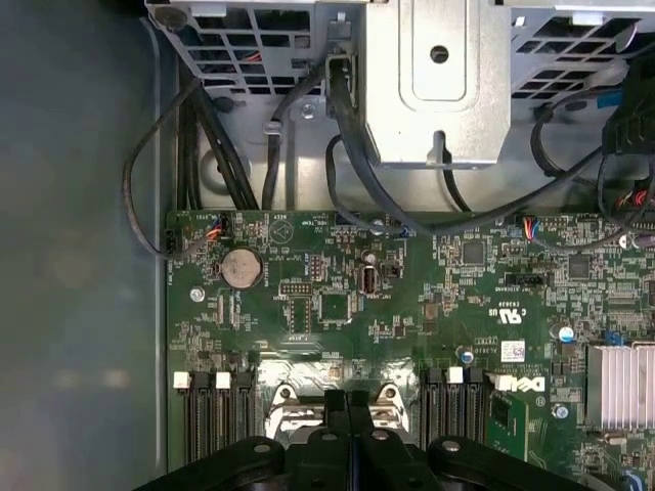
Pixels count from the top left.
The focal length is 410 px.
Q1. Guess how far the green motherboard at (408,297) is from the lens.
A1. 21.5cm.

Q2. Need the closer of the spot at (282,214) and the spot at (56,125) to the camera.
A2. The spot at (56,125).

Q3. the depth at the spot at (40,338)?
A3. 11.4cm.

